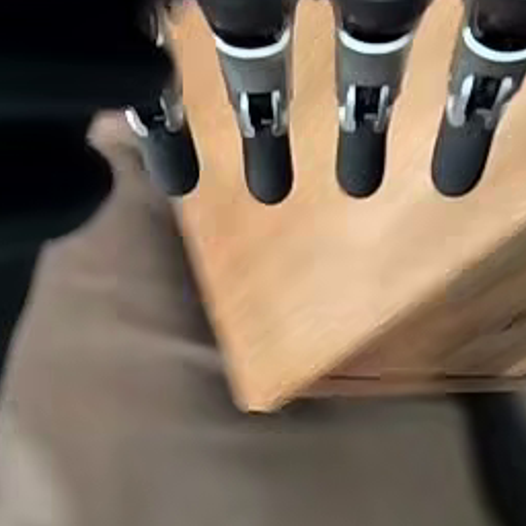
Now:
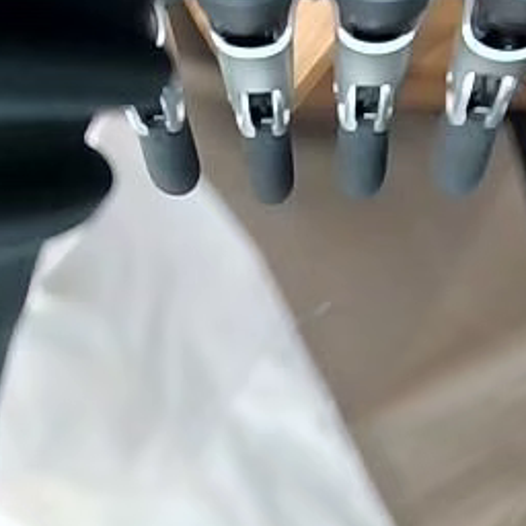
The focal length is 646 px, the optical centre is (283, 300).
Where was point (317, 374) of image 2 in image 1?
out of view
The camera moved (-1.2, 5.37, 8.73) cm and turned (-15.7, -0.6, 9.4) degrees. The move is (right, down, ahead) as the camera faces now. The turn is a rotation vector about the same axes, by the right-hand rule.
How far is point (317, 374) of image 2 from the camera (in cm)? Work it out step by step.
In image 1: out of view, so can't triangulate
Depth by eye ≈ 37.0 cm
